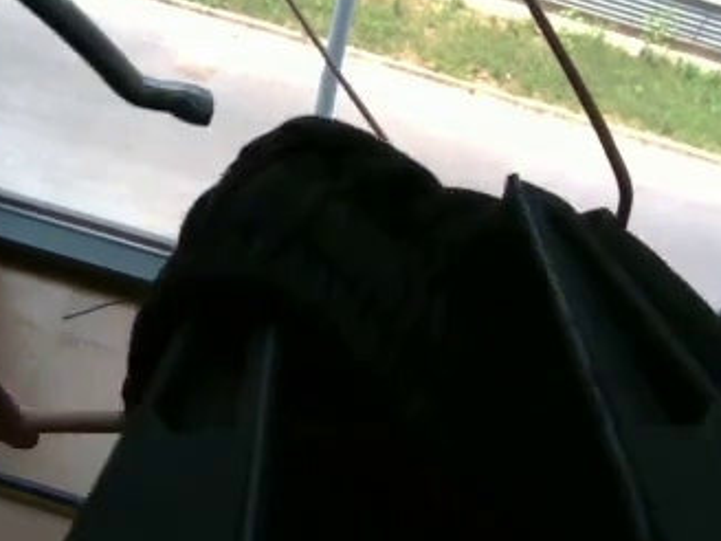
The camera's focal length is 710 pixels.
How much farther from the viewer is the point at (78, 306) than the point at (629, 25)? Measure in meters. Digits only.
0.21
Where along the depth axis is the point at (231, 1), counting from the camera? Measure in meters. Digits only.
1.19
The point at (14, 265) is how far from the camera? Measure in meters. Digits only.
1.34
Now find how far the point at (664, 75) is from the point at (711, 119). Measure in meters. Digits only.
0.13
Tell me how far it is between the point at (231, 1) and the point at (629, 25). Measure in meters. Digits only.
0.66
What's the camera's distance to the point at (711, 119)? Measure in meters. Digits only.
1.22
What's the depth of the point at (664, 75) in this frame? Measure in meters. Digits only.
1.18
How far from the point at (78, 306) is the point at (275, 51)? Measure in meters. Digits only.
0.60
